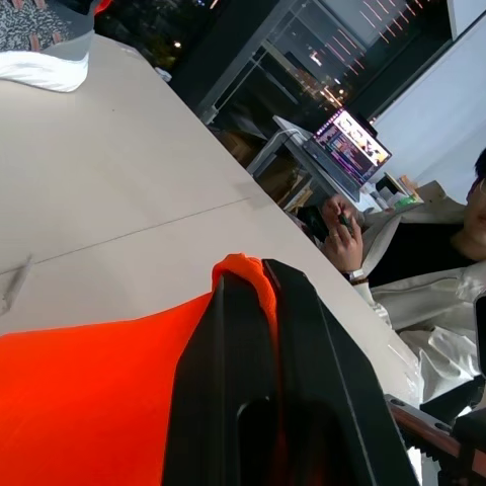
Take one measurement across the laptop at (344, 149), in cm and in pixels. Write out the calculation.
Real size ≈ 27.0 cm
Endpoints: (321, 126), (371, 176)
Size in the image = √((371 − 321)² + (176 − 126)²) = 71 px
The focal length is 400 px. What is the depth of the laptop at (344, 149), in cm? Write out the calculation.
Depth = focal length × real size ÷ size in the image = 400 × 27.0 ÷ 71 = 152.1 cm
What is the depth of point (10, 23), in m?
0.344
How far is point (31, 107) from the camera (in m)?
0.398
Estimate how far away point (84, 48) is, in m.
0.439
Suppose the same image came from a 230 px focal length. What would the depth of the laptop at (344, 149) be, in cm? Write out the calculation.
Depth = focal length × real size ÷ size in the image = 230 × 27.0 ÷ 71 = 87.5 cm
